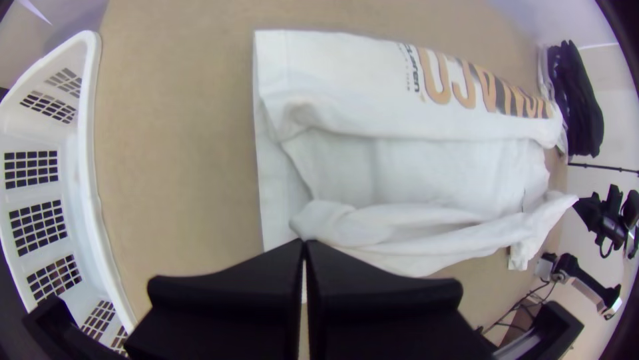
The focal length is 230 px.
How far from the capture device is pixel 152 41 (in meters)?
0.177

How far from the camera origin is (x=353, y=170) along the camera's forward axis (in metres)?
0.227

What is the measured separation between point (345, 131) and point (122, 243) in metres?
0.265

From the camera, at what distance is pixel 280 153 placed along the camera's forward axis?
21.3 cm

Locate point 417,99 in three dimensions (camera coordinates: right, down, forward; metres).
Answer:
(0.129, -0.096, 0.225)

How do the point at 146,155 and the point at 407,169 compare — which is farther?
the point at 407,169

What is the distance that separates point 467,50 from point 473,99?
0.306ft

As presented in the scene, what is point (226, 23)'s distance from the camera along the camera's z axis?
0.191 metres

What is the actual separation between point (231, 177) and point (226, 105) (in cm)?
6.8

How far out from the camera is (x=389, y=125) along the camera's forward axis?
0.216 m

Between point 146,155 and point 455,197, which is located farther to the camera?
point 455,197

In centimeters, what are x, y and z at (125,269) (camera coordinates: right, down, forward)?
(-20.5, 9.8, 19.2)

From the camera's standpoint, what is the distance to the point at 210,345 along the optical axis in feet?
0.106

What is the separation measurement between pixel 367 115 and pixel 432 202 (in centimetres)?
13.8

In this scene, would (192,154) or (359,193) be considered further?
(359,193)

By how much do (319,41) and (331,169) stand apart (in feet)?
0.417

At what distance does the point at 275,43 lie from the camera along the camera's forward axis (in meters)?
0.180

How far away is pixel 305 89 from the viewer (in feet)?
0.610

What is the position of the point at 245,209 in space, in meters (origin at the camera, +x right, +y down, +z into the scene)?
(-0.054, 0.024, 0.212)

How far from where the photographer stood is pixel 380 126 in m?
0.213

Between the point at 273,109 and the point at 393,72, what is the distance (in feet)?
0.462
